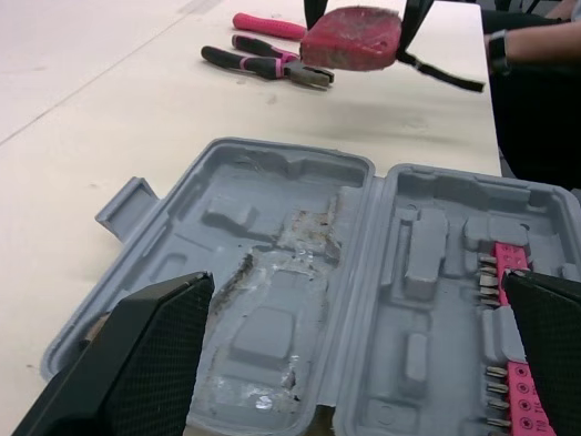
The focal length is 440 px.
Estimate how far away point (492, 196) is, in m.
0.28
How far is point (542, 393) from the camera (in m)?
0.09
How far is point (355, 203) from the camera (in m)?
0.27
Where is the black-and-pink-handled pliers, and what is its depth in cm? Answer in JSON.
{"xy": [274, 64], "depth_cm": 43.0}
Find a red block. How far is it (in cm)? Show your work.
Pixel: (355, 38)
Opposite edges: (304, 38), (399, 38)
Apparent size = 399 - 304 = 95 px
Physical size ≈ 5.9 cm
Depth = focal length * physical size / apparent size = 440 * 5.9 / 95 = 27.3 cm
